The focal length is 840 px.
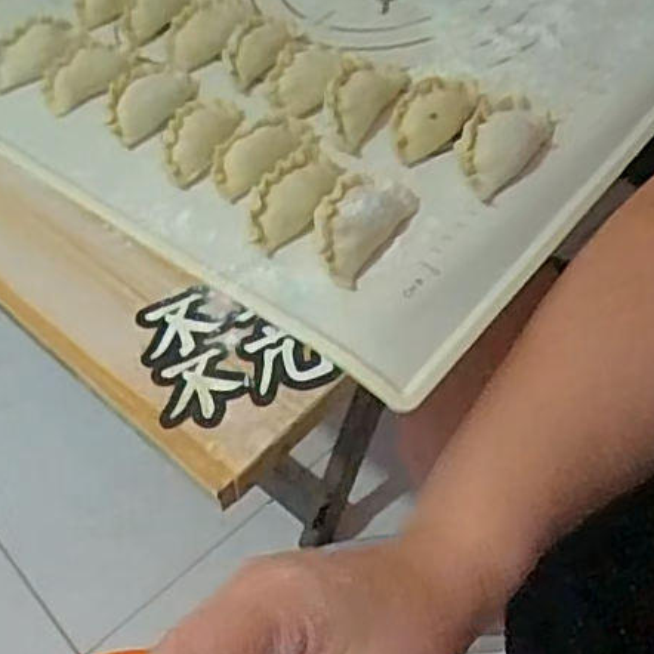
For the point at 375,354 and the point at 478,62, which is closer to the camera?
the point at 375,354

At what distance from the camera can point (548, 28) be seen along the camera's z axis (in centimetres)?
46.5

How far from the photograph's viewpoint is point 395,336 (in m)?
0.351

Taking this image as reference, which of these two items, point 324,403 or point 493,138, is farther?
point 493,138

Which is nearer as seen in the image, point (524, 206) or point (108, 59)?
point (524, 206)

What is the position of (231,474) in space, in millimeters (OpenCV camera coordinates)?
(-36, 56, 318)

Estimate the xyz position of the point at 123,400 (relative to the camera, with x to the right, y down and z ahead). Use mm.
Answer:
(-82, 30, 340)

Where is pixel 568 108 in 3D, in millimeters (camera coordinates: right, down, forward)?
(119, -107, 419)

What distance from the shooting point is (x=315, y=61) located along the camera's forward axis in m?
0.447

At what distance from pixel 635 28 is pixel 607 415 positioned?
9.43 inches

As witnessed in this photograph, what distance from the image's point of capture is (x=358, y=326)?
352mm

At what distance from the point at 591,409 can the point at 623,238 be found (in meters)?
0.084

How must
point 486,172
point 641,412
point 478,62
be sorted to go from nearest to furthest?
point 641,412, point 486,172, point 478,62

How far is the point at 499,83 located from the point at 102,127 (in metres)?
0.206

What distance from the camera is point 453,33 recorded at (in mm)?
467

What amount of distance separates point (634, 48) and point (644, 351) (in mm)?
195

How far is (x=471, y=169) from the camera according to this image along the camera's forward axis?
388 mm

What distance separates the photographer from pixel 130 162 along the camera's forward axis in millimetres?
428

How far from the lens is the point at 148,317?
0.370m

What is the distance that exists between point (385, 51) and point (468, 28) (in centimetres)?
4.7

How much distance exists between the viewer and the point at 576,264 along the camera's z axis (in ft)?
1.233

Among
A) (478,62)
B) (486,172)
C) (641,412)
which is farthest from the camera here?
(478,62)

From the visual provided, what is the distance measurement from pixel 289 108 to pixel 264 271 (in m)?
0.102
